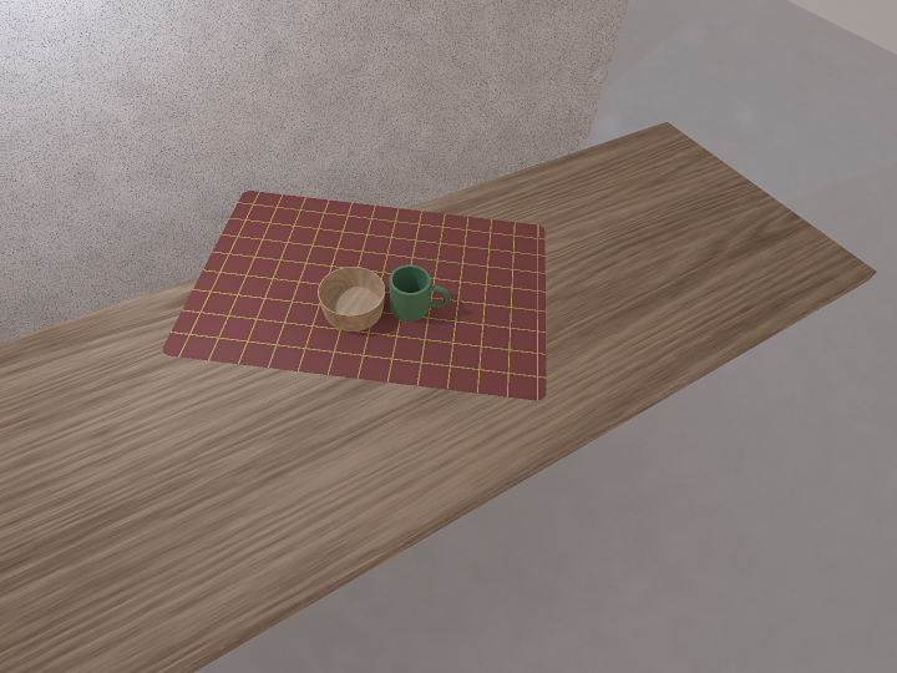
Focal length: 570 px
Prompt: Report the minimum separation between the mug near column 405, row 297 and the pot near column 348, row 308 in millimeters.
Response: 8

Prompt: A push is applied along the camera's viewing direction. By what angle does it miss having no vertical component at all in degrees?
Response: 52

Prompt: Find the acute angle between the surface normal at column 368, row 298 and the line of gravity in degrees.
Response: 1

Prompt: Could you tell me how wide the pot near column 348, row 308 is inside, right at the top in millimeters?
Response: 112

